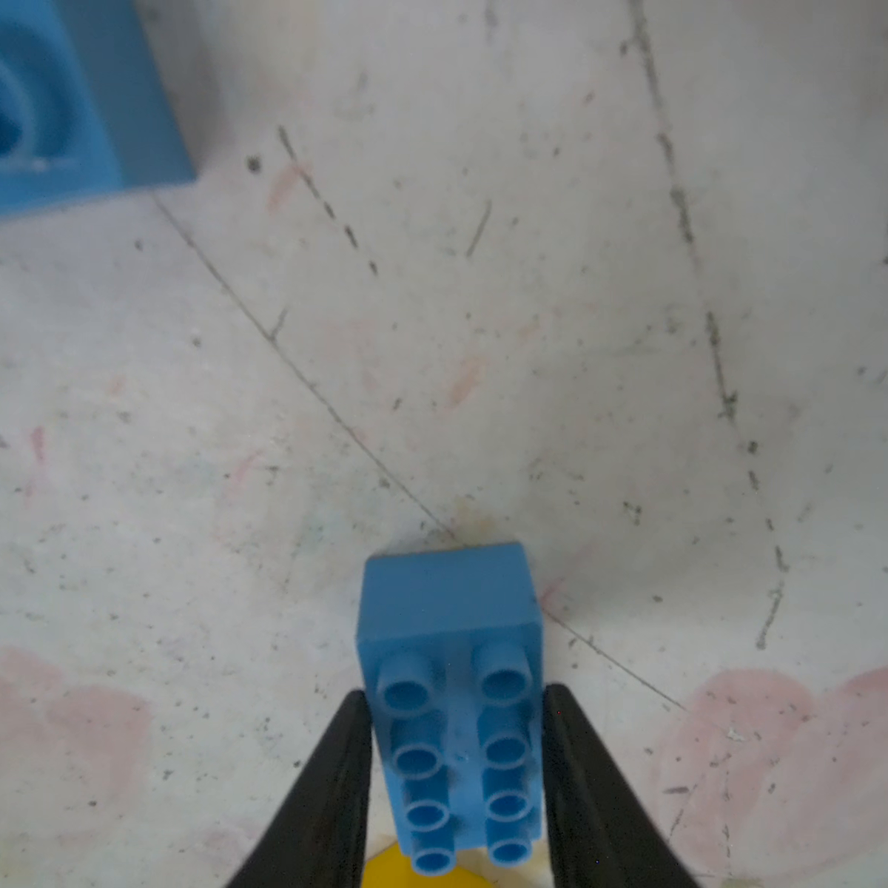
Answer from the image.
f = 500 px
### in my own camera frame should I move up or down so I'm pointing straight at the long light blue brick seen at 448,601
up

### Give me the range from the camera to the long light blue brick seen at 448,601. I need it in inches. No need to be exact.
3 in

